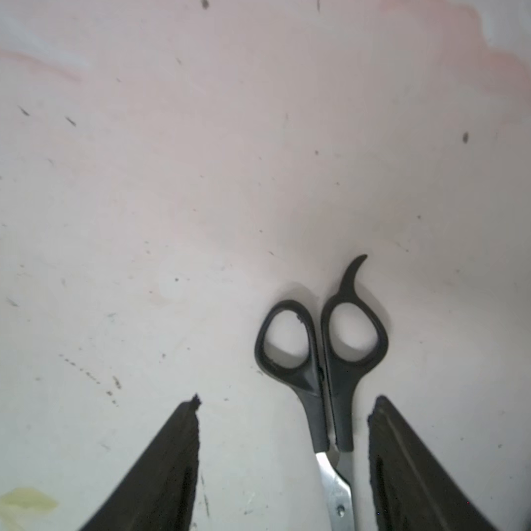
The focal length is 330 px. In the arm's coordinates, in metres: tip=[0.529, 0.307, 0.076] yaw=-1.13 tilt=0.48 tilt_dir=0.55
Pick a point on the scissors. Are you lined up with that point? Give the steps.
Scissors: at (326, 375)
Going straight down, the gripper lands at: (288, 358)
Offset right in the image ~ 0.015 m
Offset up in the image ~ -0.005 m
Image right, in the arm's axes = (cos(yaw), sin(yaw)) = (cos(-1.13), sin(-1.13)) = (0.427, -0.904)
Image up, in the arm's axes = (-sin(yaw), cos(yaw)) = (0.904, 0.427)
Move = offset right * image right + offset up * image up = 0.015 * (0.427, -0.904) + (-0.005) * (0.904, 0.427) = (0.002, -0.016) m
Target = tip + move = (0.529, 0.307) + (0.002, -0.016) = (0.531, 0.291) m
Length of the move = sqrt(0.002**2 + (-0.016)**2) = 0.016 m
Lined up (within 0.02 m)? 0.016 < 0.02, so yes
